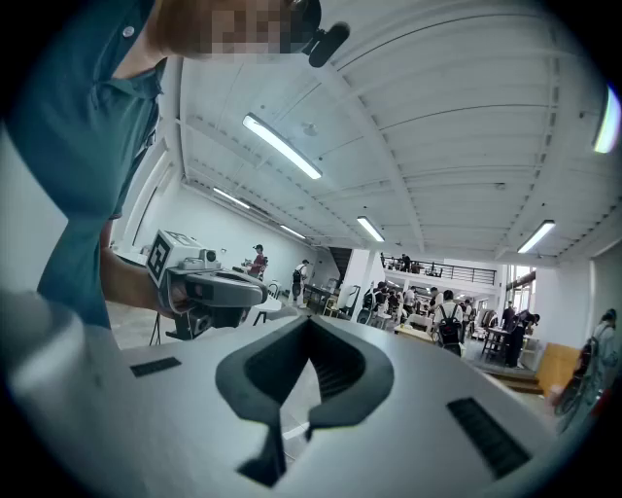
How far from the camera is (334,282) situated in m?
5.97

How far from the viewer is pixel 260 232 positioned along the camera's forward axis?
5.29 m

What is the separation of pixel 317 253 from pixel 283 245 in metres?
1.61

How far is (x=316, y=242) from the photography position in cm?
552.0

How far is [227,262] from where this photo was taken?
4812 mm

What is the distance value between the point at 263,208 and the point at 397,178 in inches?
141.57

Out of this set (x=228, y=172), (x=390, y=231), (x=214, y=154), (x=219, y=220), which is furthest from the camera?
(x=219, y=220)

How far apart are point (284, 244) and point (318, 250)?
1.66m

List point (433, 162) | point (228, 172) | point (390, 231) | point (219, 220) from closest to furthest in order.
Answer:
point (433, 162)
point (228, 172)
point (390, 231)
point (219, 220)

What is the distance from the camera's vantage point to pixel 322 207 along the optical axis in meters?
3.38

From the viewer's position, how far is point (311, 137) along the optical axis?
1586 millimetres

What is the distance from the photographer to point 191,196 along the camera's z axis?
3901mm

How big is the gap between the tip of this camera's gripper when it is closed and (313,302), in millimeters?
5465

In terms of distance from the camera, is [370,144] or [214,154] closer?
[370,144]

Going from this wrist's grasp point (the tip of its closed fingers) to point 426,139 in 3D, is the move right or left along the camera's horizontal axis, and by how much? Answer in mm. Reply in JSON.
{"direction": "right", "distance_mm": 1169}

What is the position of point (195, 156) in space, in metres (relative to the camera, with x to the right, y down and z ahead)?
(-2.638, -2.082, 2.522)

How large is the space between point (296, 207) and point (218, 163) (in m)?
2.23

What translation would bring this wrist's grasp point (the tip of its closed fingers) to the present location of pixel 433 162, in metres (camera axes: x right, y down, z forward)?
(1.420, -1.021, 1.148)

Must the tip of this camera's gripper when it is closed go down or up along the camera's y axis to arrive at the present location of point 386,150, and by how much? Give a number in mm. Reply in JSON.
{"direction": "up", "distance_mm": 1127}

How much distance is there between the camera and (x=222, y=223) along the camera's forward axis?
4.55m

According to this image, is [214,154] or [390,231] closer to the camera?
[214,154]

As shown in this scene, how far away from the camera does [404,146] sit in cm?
125.8

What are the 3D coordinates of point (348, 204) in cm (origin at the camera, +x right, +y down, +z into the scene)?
(77.5, -87.7, 292.8)

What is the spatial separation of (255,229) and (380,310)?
4883 millimetres

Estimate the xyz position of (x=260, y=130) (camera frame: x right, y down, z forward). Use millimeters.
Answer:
(-539, -1251, 1291)

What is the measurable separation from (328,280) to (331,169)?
4788mm

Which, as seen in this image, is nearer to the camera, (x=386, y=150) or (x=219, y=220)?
(x=386, y=150)
